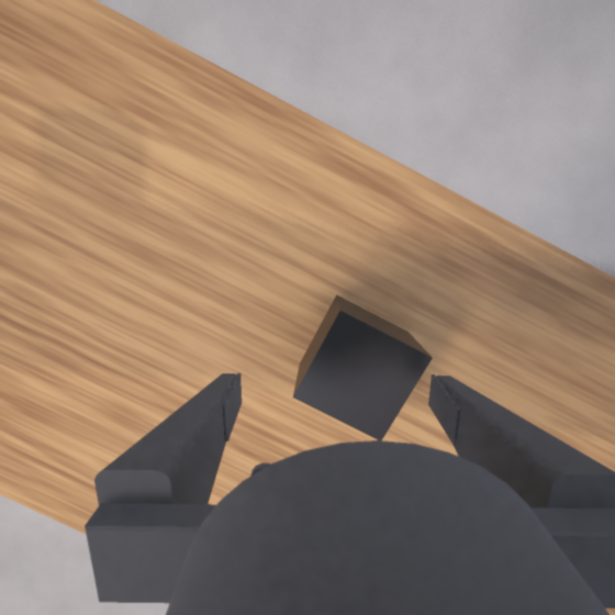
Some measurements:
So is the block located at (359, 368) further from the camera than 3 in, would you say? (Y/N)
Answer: Y
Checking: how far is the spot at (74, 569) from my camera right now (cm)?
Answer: 22.1
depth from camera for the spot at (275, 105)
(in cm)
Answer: 16.6
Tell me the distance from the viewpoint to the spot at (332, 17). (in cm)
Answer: 15.9
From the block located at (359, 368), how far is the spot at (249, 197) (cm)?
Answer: 9.8
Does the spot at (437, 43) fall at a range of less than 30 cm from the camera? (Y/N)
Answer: Y
